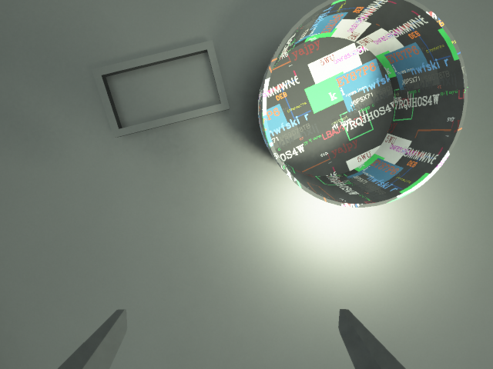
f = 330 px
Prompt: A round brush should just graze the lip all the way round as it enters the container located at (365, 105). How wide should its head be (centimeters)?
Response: Approximately 10.3 centimeters.

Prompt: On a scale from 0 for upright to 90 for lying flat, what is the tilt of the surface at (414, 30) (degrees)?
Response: Approximately 4 deg.

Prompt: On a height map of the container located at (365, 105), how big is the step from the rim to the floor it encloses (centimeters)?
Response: Approximately 6.0 centimeters.

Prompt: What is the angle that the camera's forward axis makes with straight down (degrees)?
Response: Approximately 12 deg.

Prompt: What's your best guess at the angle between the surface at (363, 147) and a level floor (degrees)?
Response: Approximately 0 deg.

